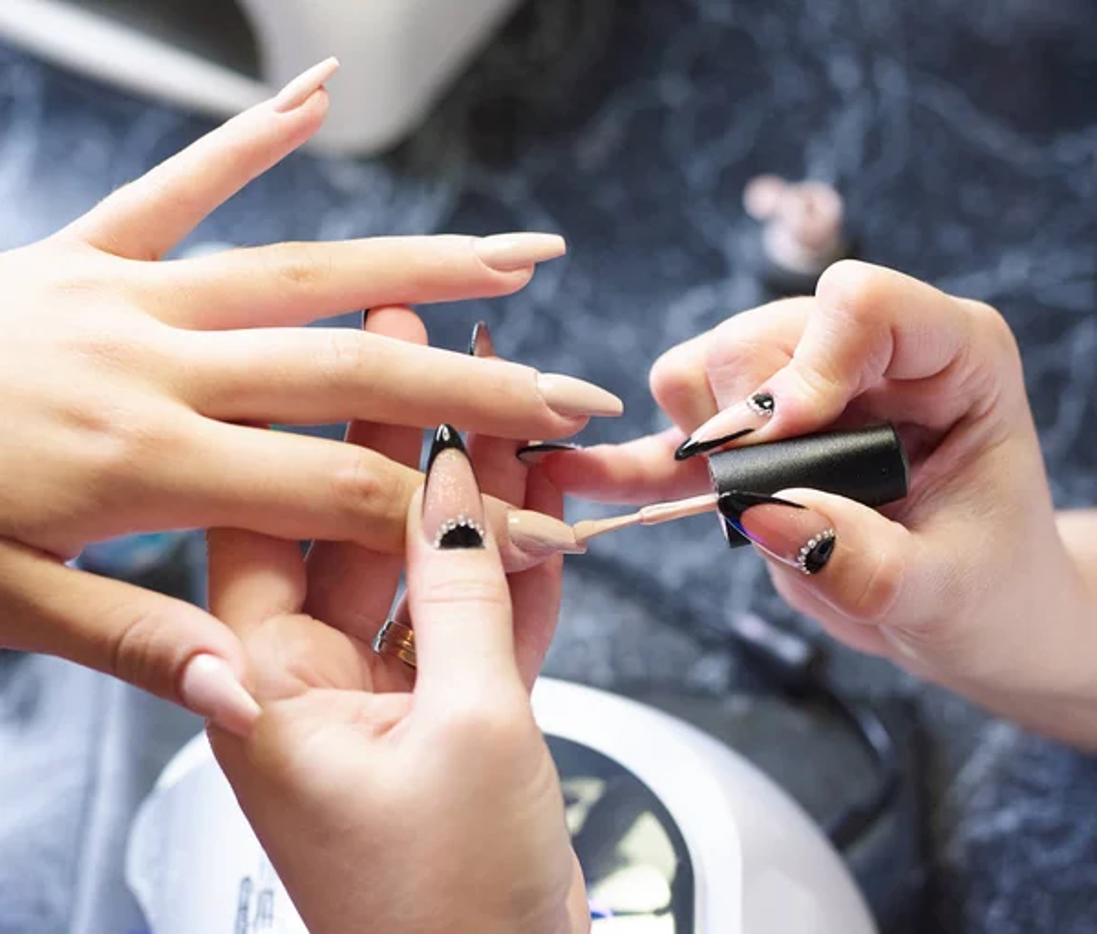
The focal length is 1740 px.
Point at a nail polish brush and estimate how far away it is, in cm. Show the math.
Position in the image: (787, 468)
Endpoints: (575, 527), (904, 450)
Size in the image = sqrt((904 - 575)^2 + (527 - 450)^2) = 338 px
True size: about 6.3 cm
Distance from the camera = focal length * true size / size in the image = 1740 * 6.3 / 338 = 32.4 cm
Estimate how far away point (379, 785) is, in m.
0.283
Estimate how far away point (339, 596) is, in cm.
33.5
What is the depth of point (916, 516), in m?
0.347
